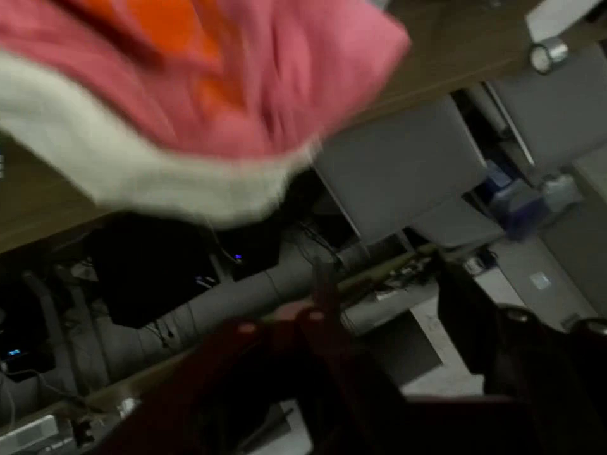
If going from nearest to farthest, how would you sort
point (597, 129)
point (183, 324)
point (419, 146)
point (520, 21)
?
point (520, 21) < point (419, 146) < point (597, 129) < point (183, 324)

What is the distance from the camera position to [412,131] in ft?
4.522

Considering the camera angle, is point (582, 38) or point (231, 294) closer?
point (582, 38)

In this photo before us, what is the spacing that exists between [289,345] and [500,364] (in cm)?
5.2

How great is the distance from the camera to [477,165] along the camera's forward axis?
143.1cm

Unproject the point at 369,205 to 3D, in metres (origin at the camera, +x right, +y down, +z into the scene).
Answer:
(0.196, -0.065, 1.375)

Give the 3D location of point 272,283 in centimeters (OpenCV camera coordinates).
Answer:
(-18.3, 33.4, 276.0)

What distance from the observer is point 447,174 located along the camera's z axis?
1.417m

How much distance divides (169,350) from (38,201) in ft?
6.244

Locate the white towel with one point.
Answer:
(152, 179)

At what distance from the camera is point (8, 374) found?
7.437 ft

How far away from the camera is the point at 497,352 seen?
0.115m

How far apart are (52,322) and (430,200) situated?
2.255m

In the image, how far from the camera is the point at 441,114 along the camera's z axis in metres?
1.386

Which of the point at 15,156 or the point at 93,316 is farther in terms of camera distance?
the point at 93,316

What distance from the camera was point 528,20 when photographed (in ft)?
3.992

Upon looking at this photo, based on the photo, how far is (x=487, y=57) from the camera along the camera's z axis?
4.178 ft

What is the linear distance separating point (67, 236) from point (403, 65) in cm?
190.9

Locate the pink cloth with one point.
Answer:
(291, 69)
